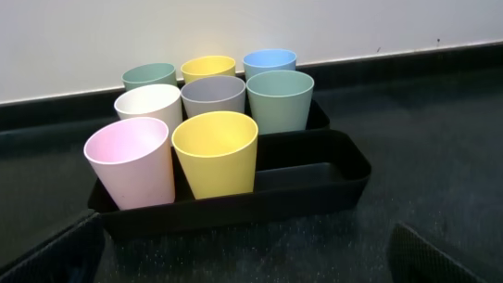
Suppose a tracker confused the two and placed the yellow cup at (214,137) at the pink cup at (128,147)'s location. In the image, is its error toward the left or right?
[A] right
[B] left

B

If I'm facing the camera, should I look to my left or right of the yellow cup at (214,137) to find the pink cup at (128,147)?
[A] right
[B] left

A

